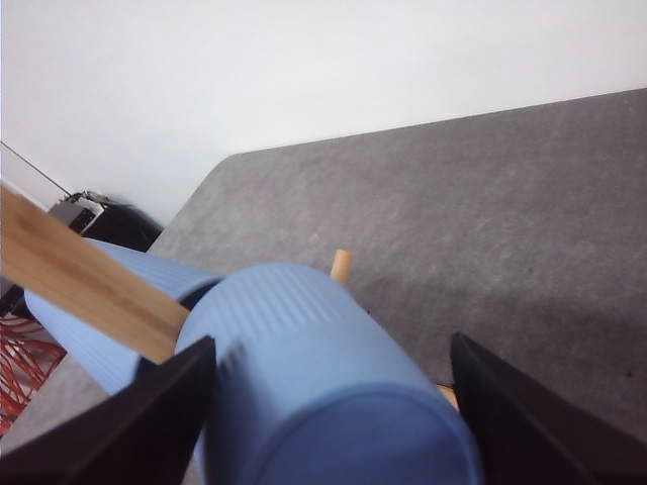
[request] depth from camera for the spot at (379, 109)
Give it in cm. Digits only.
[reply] 63.0
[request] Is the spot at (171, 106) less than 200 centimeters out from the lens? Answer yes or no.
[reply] Yes.
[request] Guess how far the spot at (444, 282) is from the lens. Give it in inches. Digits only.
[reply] 16.5
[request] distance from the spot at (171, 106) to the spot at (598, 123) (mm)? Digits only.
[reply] 743
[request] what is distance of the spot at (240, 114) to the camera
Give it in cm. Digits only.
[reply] 79.9
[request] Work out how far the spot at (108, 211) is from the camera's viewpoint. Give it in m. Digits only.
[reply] 1.454
